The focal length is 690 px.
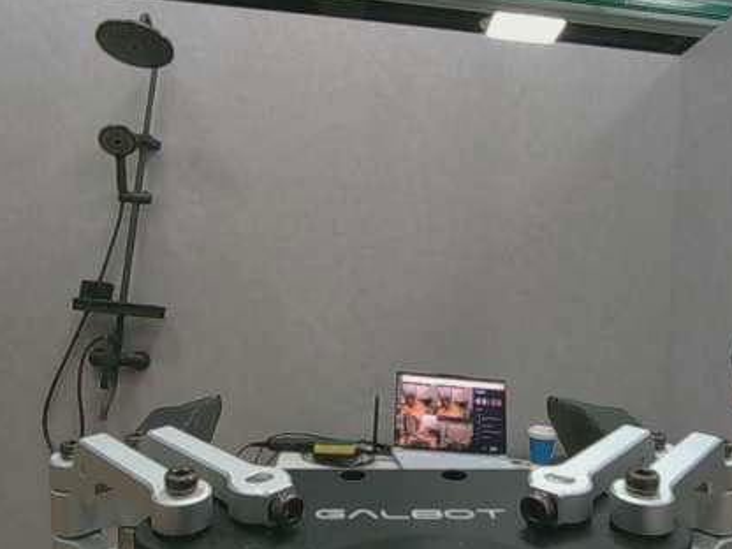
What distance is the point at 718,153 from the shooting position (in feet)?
6.908

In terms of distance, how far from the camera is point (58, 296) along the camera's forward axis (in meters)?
2.218

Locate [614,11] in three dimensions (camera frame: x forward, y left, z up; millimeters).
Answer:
(4148, -1517, 1605)

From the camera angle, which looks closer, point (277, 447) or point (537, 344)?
point (277, 447)

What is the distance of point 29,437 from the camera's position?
2181 mm

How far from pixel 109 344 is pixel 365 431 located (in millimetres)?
860

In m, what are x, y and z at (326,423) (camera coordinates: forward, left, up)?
(2.243, 0.127, -0.479)

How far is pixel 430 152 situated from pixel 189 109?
82.4cm

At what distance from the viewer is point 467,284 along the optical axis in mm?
2302

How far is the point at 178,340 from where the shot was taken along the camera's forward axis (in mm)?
2234

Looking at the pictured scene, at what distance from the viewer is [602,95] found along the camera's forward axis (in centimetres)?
237.6

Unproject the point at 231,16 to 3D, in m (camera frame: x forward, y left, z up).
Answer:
(2.263, 0.449, 0.864)

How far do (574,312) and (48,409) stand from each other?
174.4 centimetres

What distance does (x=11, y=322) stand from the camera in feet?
7.224

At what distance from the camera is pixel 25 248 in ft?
7.288

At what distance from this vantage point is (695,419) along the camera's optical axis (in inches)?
82.47

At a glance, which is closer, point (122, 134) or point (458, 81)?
point (122, 134)

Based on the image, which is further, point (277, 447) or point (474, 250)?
point (474, 250)

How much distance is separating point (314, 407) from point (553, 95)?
1331 mm

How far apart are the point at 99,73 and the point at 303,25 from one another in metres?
0.706

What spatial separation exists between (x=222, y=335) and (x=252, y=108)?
2.512 ft
